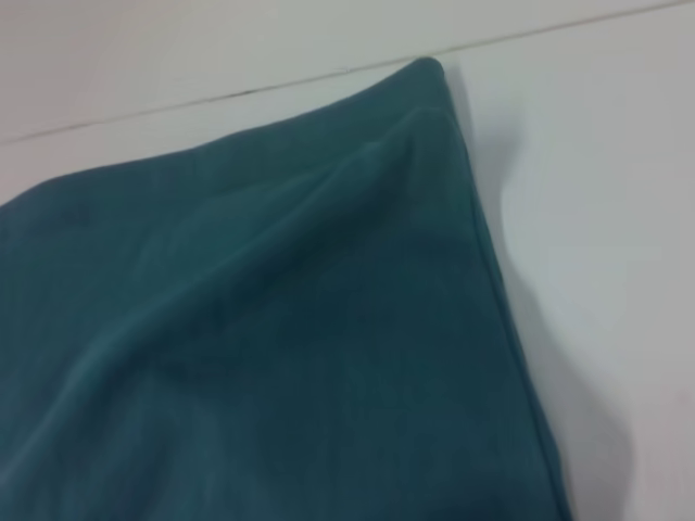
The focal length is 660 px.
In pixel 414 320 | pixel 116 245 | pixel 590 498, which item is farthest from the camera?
pixel 116 245

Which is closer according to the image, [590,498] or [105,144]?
[590,498]

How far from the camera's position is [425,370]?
239 mm

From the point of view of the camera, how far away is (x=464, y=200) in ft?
0.887

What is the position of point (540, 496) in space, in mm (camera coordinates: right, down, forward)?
(58, 73, 207)

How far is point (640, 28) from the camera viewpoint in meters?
0.286

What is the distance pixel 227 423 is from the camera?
254 millimetres

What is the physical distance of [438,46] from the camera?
320 mm

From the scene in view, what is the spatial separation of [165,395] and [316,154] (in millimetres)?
127

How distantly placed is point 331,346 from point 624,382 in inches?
4.15

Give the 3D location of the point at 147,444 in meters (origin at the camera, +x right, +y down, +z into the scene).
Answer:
(-0.081, 0.072, 0.260)

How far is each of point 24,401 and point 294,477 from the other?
0.456 feet

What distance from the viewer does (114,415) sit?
0.888 ft

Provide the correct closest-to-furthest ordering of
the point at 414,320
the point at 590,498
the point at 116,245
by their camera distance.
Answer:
the point at 590,498, the point at 414,320, the point at 116,245

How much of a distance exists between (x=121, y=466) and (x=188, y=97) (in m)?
0.201

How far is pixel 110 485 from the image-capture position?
0.257 metres

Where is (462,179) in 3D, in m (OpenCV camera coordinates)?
(0.045, -0.035, 0.276)

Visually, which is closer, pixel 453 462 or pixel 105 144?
pixel 453 462

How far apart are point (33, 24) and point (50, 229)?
19.9 cm

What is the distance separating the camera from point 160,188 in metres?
0.334

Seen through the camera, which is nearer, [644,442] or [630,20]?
[644,442]

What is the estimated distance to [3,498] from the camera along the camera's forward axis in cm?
26.9

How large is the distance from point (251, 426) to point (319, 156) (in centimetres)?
12.8
